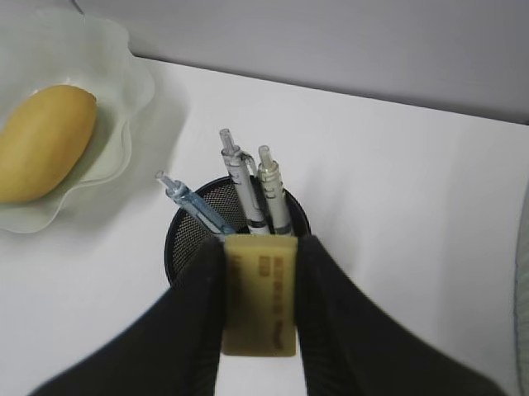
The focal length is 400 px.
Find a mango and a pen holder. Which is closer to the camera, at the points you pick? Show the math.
Mango: pixel (46, 134), depth ≈ 33.3 cm
Pen holder: pixel (186, 234), depth ≈ 23.7 cm
Compare the depths: 23.7 < 33.3
Closer: pen holder
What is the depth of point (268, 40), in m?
0.331
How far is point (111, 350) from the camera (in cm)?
6.7
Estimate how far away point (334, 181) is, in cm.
32.0
